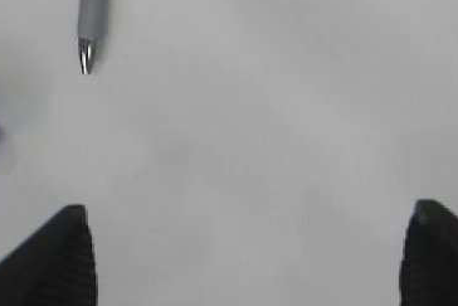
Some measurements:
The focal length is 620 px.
With respect to the gripper tips, the lateral displacement of the pen at pixel (96, 0) is 6.1 centimeters left.
The forward distance from the fingertips along the approach axis to the pen at pixel (96, 0) is 15.9 centimeters.
